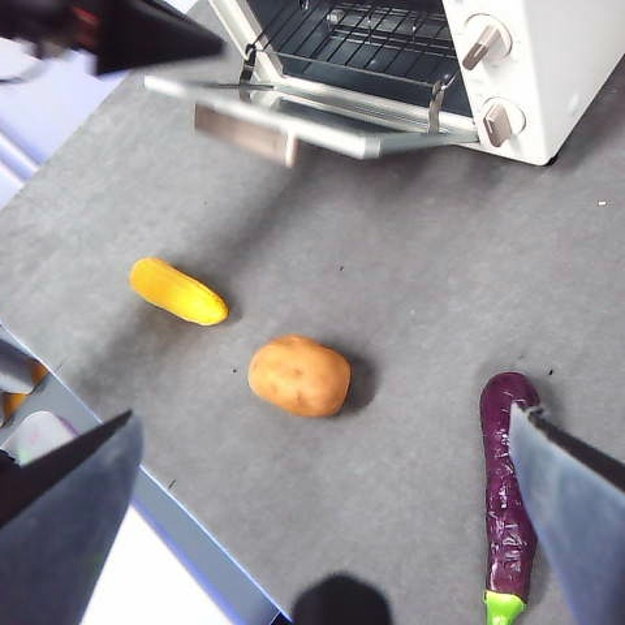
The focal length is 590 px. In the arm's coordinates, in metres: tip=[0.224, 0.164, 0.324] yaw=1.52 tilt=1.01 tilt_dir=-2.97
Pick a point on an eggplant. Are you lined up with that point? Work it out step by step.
Eggplant: at (508, 501)
Going straight down, the gripper lands at: (483, 608)
Gap right in the picture: about 0.026 m
Gap up in the picture: about 0.057 m
Picture right, in the arm's axes = (cos(yaw), sin(yaw)) = (cos(1.52), sin(1.52)) = (0.051, 0.999)
Picture up, in the arm's axes = (-sin(yaw), cos(yaw)) = (-0.999, 0.051)
Move = gap right * picture right + gap up * picture up = 0.026 * (0.051, 0.999) + 0.057 * (-0.999, 0.051) = (-0.056, 0.029) m
Target = tip + move = (0.224, 0.164) + (-0.056, 0.029) = (0.168, 0.193) m
Distance to move = sqrt((-0.056)^2 + 0.029^2) = 0.063 m
Lined up (within 0.02 m)? 0.063 >= 0.02, so no
